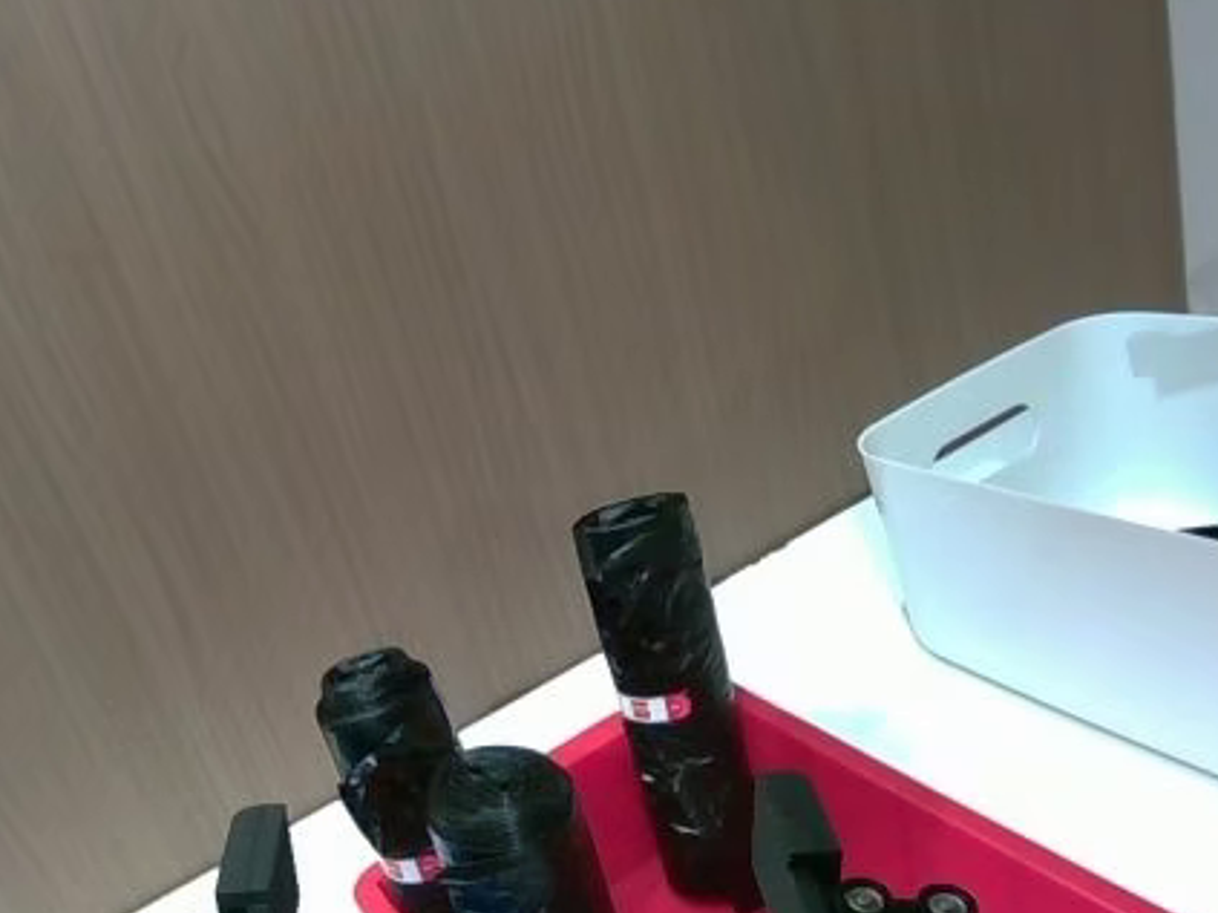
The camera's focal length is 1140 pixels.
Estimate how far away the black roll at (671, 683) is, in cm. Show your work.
Physical span: about 16.2 cm
Edge pixels: (626, 499), (725, 896)
Span in the image = sqrt((725 - 626)^2 + (896 - 499)^2) = 409 px
Distance from the camera = focal length * physical span / span in the image = 1140 * 16.2 / 409 = 45.2 cm
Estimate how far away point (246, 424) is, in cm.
55.1
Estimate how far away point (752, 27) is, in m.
0.64
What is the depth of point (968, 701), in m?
0.54
